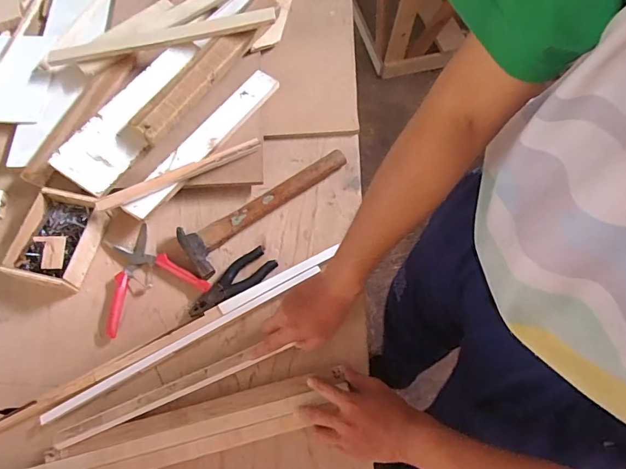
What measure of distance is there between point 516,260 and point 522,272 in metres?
0.011

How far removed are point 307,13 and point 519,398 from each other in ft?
2.591

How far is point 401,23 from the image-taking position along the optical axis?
1.549m

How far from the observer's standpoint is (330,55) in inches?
31.86

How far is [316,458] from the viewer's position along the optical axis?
1.705 feet

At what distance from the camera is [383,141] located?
162.5 centimetres

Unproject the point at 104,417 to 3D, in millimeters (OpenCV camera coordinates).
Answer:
(-271, 237, 506)

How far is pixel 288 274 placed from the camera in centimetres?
60.5

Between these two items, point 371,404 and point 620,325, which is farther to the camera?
point 371,404

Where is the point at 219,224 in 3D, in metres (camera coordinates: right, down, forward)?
(-0.148, -0.015, 0.630)

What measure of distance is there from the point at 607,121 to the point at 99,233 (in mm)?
628

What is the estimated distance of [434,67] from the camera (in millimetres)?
1808

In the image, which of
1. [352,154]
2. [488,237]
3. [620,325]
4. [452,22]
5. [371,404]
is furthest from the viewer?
[452,22]

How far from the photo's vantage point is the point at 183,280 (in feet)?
1.978

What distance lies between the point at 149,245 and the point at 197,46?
373 mm

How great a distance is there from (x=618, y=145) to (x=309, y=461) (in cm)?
46.5

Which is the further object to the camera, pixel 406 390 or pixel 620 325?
pixel 406 390

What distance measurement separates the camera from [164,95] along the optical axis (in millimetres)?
657

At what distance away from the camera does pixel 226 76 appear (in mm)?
708

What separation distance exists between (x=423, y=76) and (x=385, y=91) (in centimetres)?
19.0

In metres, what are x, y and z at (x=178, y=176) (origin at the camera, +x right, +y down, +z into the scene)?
(-0.211, -0.091, 0.620)

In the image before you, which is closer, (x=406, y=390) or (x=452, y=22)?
(x=406, y=390)

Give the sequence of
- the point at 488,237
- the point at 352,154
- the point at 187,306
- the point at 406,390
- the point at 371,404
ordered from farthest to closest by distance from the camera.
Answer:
1. the point at 406,390
2. the point at 352,154
3. the point at 187,306
4. the point at 371,404
5. the point at 488,237
